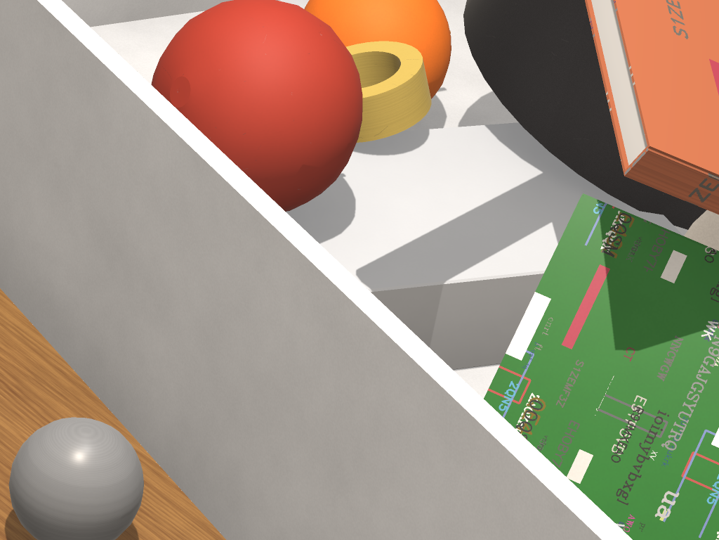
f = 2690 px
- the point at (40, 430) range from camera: 87.6 cm
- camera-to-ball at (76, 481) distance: 86.1 cm
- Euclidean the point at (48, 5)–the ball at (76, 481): 18.4 cm
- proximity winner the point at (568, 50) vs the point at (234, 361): The point at (234, 361)
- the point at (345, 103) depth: 96.6 cm
